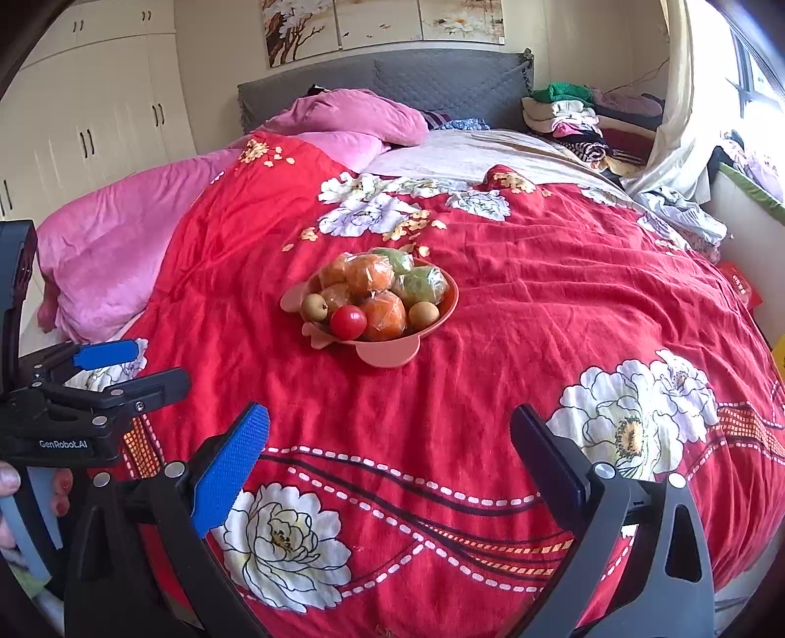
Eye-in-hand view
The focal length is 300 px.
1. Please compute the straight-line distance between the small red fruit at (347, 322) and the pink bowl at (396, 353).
around 44mm
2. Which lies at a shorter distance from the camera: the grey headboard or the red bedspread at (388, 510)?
the red bedspread
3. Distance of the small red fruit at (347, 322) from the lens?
around 227mm
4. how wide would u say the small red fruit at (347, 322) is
around 28mm
